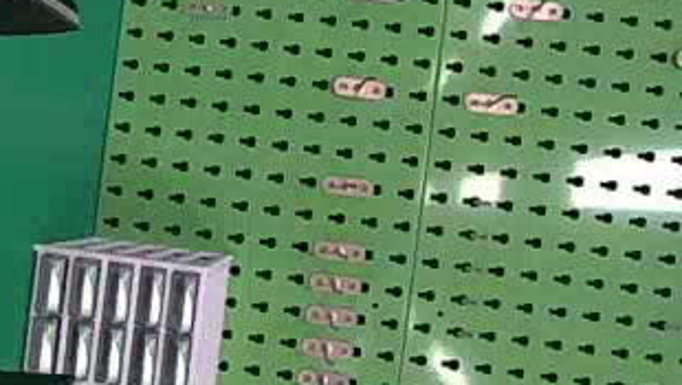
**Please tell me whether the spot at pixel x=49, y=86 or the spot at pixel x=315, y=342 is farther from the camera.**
spot at pixel x=315, y=342

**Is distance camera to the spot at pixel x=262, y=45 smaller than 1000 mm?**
yes

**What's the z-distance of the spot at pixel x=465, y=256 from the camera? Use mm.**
737

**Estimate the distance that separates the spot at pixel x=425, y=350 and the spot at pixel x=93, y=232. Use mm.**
548

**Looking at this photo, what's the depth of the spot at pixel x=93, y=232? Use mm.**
716

